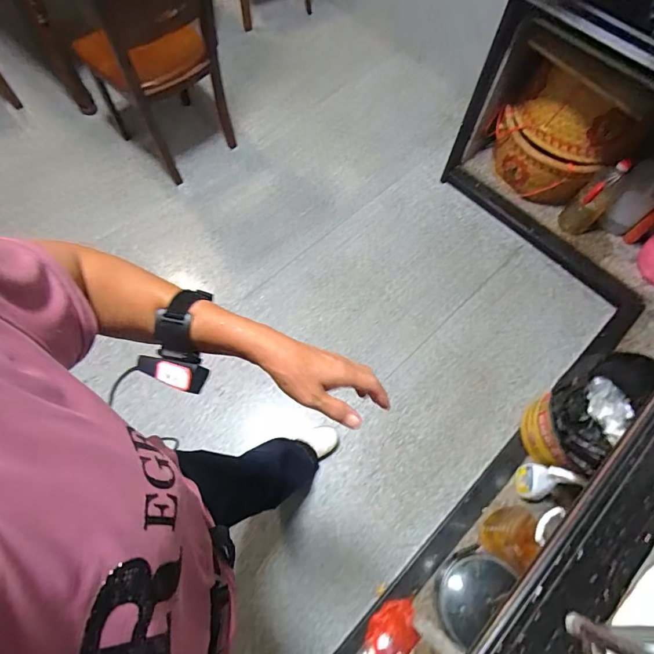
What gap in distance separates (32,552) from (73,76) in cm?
229.3

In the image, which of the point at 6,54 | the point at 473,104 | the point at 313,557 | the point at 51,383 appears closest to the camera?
the point at 51,383

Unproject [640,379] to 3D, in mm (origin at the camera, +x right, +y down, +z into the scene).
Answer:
(836, 140, 1118)

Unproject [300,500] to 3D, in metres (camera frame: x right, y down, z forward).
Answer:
(-0.085, 0.550, 1.327)

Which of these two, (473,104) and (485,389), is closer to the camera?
(485,389)

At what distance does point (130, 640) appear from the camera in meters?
0.231

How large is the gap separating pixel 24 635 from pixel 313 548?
1.219 metres

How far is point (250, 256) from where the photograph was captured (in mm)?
1699

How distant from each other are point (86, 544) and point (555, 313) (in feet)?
5.540

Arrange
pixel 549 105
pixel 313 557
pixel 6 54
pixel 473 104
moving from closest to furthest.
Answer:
pixel 313 557
pixel 549 105
pixel 473 104
pixel 6 54

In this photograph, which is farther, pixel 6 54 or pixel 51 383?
pixel 6 54

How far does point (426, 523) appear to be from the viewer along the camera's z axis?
128.4 centimetres

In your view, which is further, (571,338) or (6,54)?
(6,54)

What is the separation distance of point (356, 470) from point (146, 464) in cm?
116.2

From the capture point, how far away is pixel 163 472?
0.284 meters

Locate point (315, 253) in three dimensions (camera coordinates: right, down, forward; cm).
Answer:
(-4.5, -29.4, 167.9)

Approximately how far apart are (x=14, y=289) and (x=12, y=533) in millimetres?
159

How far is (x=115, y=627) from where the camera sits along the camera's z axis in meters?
0.224

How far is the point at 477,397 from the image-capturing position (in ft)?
4.750

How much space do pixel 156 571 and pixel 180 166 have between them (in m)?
1.888

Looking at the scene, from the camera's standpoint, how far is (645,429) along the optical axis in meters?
0.662

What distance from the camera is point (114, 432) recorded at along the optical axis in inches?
10.55

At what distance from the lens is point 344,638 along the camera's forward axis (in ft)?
3.731
